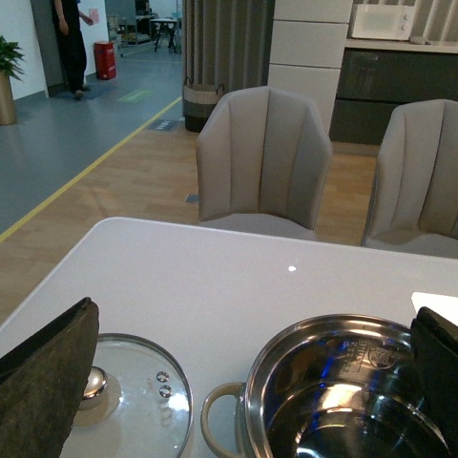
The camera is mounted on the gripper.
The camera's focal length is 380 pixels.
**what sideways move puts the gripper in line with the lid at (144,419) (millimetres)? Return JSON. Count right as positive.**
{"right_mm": -97}

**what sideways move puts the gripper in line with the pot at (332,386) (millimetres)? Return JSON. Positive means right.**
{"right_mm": 113}

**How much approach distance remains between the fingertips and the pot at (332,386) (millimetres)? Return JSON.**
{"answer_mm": 193}

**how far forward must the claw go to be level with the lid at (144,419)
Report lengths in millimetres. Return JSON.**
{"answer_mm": 205}

